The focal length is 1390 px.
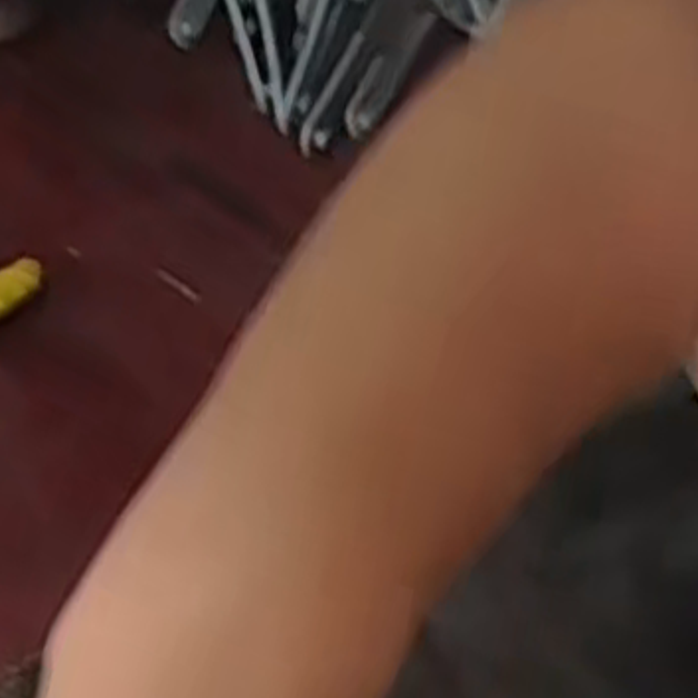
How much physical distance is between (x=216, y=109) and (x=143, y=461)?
0.28m

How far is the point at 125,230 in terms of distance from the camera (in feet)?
2.25

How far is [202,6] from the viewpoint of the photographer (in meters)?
0.83

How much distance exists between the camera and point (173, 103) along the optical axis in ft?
2.58

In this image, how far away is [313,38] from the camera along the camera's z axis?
78.4cm

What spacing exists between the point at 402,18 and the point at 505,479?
2.045 ft

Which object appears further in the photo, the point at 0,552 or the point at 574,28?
the point at 0,552

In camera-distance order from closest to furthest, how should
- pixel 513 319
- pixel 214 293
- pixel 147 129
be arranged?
pixel 513 319 < pixel 214 293 < pixel 147 129

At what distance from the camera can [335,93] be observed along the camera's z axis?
75.7cm

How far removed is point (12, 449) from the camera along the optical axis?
0.57 meters

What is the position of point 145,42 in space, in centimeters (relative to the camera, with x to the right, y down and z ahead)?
(-11.8, -17.6, 83.8)

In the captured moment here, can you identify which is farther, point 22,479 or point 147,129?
point 147,129

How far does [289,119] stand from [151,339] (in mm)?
191

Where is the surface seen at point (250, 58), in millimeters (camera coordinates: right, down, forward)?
(-55, -162, 809)

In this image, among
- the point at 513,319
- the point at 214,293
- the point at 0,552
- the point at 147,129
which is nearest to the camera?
the point at 513,319

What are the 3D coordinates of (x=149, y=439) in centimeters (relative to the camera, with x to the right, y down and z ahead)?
(-8.2, 3.8, 57.4)

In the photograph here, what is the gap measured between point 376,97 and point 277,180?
9.1 cm

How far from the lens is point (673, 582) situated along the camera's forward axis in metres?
1.07

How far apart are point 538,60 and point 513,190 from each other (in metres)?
0.03

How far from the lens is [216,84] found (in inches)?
31.76

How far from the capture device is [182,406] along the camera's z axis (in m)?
0.59

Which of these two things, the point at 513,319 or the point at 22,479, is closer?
the point at 513,319

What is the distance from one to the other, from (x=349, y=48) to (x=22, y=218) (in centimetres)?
21.0
